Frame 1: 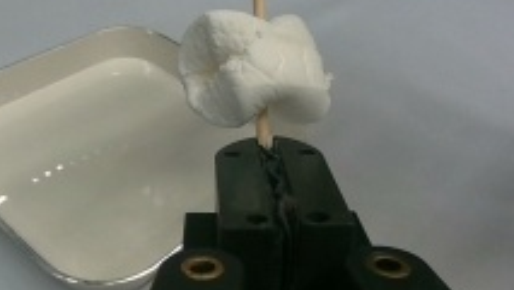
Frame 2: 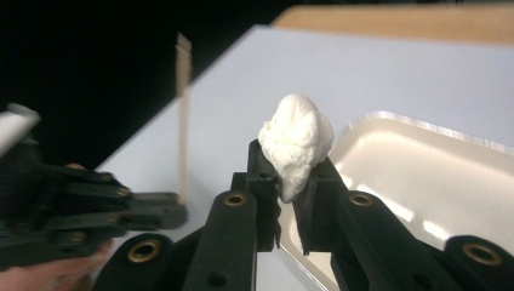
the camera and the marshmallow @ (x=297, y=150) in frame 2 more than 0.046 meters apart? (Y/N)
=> Y
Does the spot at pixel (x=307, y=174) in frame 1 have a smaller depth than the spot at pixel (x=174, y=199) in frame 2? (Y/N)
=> Y
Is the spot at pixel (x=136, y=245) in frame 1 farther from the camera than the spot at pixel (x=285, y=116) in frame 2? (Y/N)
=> Y
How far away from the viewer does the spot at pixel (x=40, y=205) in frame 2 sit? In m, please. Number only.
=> 0.172
